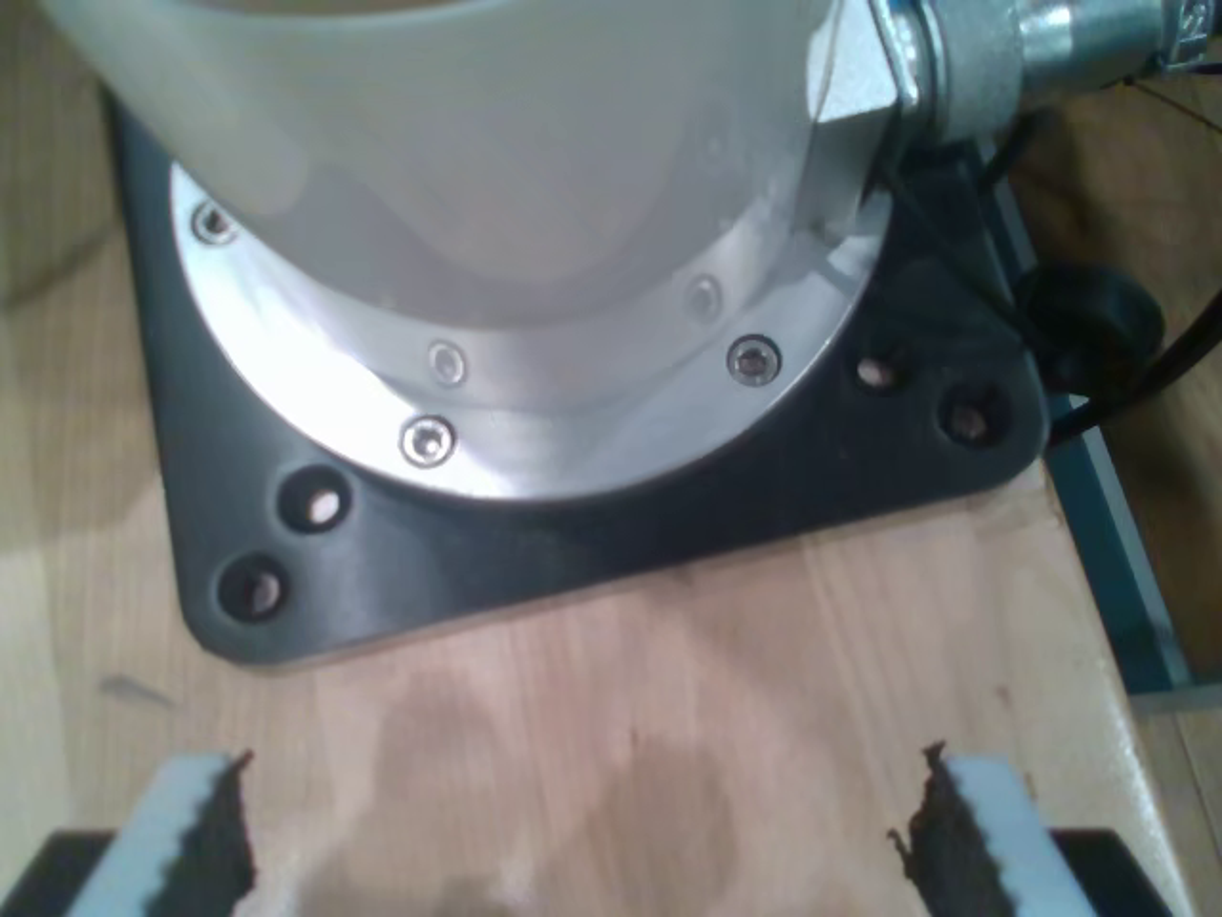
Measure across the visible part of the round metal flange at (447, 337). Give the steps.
Physical span ~ 10.0 cm
Edges: (210, 328), (823, 352)
Apparent span = sqrt((823 - 210)**2 + (352 - 328)**2) = 613 px
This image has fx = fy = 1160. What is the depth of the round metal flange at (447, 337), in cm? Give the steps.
Depth = focal length * physical span / apparent span = 1160 * 10.0 / 613 = 18.9 cm
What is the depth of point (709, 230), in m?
0.155
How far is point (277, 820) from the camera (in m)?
0.190
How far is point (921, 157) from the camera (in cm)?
20.3
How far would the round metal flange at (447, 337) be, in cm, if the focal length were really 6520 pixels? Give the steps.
Depth = focal length * physical span / apparent span = 6520 * 10.0 / 613 = 106.4 cm
